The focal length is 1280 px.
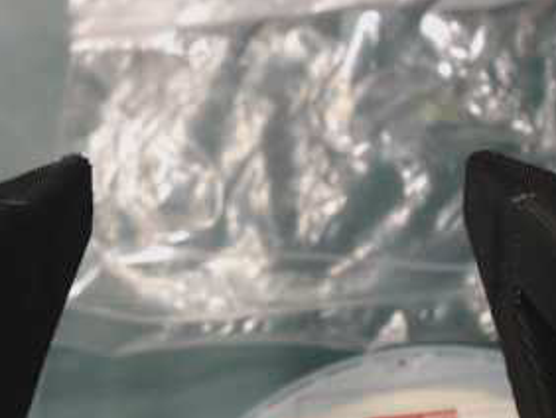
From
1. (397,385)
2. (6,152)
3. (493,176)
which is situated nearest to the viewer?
(493,176)

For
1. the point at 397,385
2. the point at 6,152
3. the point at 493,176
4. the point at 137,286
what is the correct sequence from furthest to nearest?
the point at 6,152
the point at 137,286
the point at 397,385
the point at 493,176

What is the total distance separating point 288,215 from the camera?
493 millimetres

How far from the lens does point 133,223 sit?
0.510m

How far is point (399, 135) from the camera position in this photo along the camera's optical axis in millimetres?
502

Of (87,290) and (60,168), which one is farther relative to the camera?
(87,290)

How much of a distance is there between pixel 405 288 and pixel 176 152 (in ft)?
0.393

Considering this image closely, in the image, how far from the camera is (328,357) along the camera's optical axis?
45.4cm

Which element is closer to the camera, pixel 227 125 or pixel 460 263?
pixel 460 263

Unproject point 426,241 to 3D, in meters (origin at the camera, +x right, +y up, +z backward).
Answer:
(0.055, -0.012, -0.472)

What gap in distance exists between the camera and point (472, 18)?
0.527 m

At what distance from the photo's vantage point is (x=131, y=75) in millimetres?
562

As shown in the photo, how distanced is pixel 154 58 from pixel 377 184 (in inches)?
5.16

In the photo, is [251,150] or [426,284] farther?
[251,150]

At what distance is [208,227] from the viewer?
500mm

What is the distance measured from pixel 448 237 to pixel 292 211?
6.2 cm

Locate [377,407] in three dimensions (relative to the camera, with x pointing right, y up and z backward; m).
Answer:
(0.033, -0.066, -0.432)

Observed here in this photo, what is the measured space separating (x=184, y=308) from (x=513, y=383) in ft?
1.156

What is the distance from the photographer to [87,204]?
160mm

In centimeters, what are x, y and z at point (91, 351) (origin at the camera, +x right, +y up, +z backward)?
(-7.0, -5.3, -48.1)

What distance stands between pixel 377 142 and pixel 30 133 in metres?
0.158

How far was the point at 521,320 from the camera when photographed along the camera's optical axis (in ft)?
0.433

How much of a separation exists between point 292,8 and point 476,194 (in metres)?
0.423
